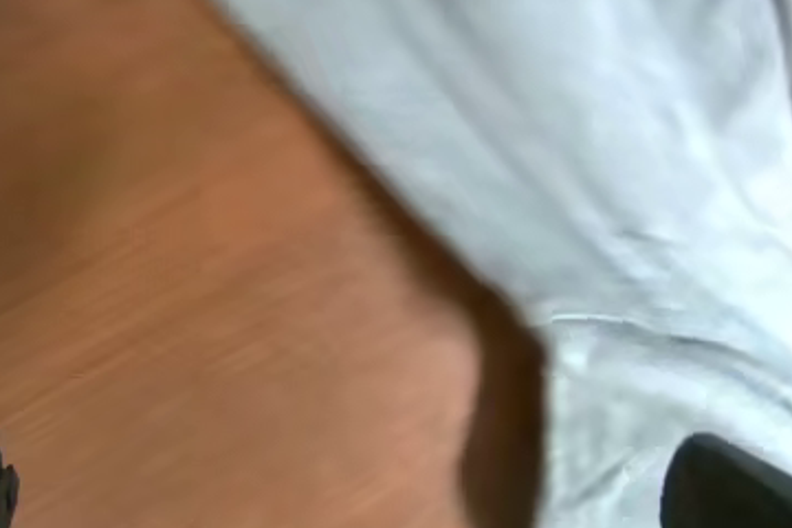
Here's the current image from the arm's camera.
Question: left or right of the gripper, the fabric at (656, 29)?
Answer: right

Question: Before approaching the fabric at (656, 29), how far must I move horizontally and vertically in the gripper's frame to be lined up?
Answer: right: 9.6 cm / up: 3.1 cm

